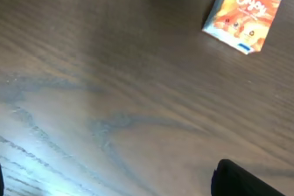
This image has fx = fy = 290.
vertical distance from gripper axis to the orange Kleenex tissue pack at (245,6) (end-effector frame) (m)?
0.017 meters up
How far does the hand have to reach forward to get level with the orange Kleenex tissue pack at (245,6) (m)?
Around 0.180 meters
What is the lateral distance, with direction, from the gripper tips to the orange Kleenex tissue pack at (245,6) (m)?
0.123 meters to the right
